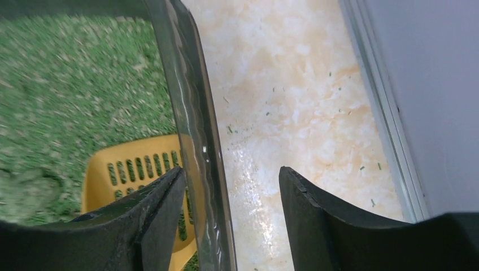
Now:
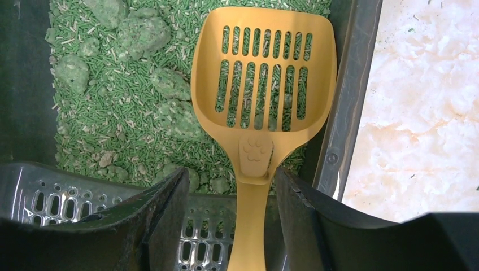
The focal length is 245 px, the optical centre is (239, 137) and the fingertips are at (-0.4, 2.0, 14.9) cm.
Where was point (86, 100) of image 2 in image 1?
out of view
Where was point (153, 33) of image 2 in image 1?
[40, 195]
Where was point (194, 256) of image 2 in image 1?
out of view
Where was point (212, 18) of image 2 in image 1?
[94, 162]
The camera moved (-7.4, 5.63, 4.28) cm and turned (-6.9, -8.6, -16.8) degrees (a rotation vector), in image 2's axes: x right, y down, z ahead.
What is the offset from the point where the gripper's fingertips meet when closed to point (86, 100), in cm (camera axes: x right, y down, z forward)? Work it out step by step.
In image 1: out of view, so can't triangulate
Depth by eye ≈ 20.8 cm
Right of the camera = (x − centre x) × depth ÷ focal length = (86 − 239) × 20.8 ÷ 245 = -13.0 cm
Down from the camera = (y − centre y) × depth ÷ focal length = (100 − 137) × 20.8 ÷ 245 = -3.1 cm
Offset = (right, down, depth) − fingertips = (-13.0, -3.1, 20.8) − (-0.4, 2.0, 14.9) = (-12.6, -5.1, 5.9) cm
Would the fingertips close on that exact spot? no
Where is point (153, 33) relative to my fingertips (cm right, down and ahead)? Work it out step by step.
In image 1: (40, 195)
Lens distortion: small
Without the rotation = (40, 195) rotated by (6.9, 8.6, 16.8) degrees = (92, 113)
Disparity in y = 113 − 33 = 80 px
Pixels from centre = 113 − 137 = -24 px
Depth = (focal length × move down − pixels from centre × move ahead) ÷ disparity = (245 × 5.63 − (-24) × 4.28) ÷ 80 = (1379.35 − (-102.72)) ÷ 80 = 1482.07 ÷ 80 = 18.5 cm
Right of the camera = (x − centre x) × depth ÷ focal length = (153 − 239) × 18.5 ÷ 245 = -6.5 cm
Down from the camera = (y − centre y) × depth ÷ focal length = (33 − 137) × 18.5 ÷ 245 = -7.9 cm
Offset = (right, down, depth) − fingertips = (-6.5, -7.9, 18.5) − (-0.4, 2.0, 14.9) = (-6.1, -9.9, 3.6) cm
Would the fingertips close on that exact spot? no
